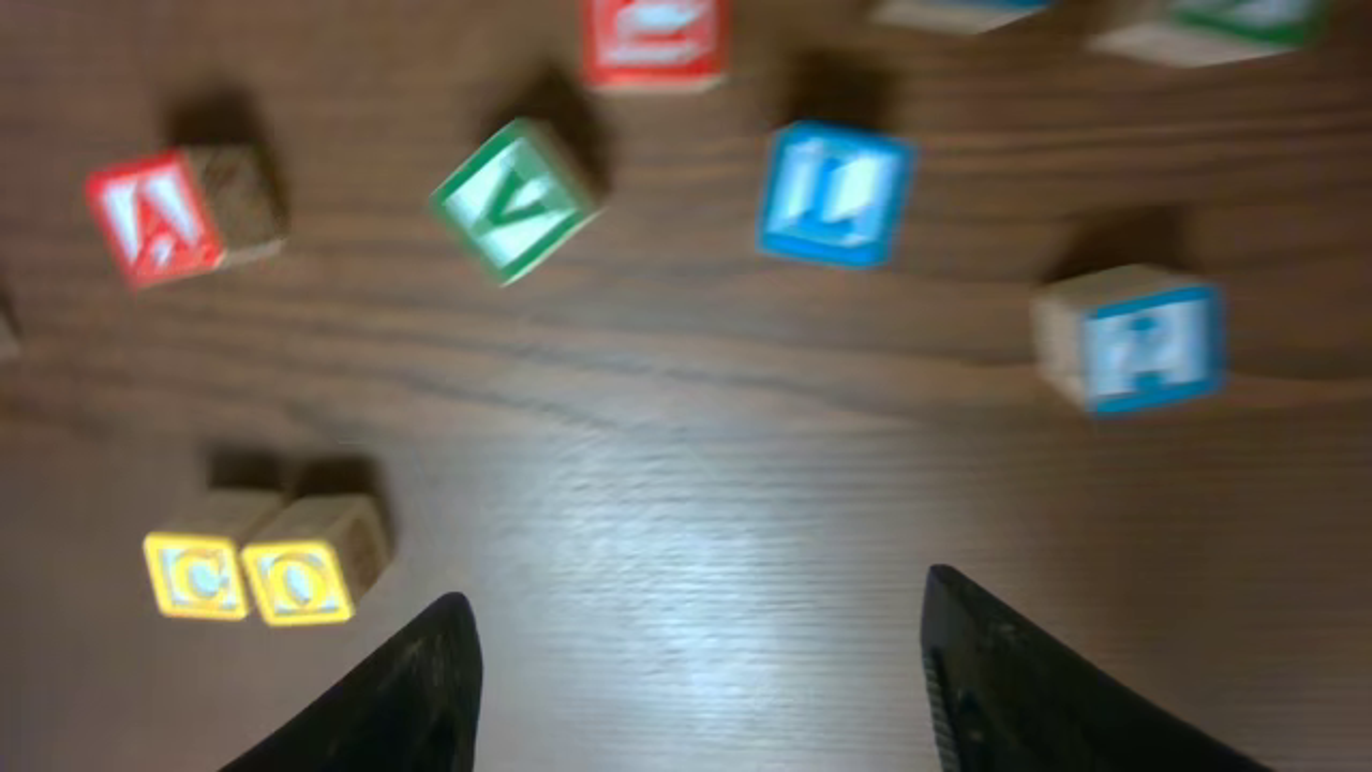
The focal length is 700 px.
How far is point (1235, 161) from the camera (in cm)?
18.8
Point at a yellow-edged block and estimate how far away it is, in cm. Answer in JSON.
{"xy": [316, 556], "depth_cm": 21.5}
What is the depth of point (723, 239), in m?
0.20
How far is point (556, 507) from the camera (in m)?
0.24
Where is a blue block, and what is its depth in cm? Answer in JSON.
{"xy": [841, 172], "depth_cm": 16.7}
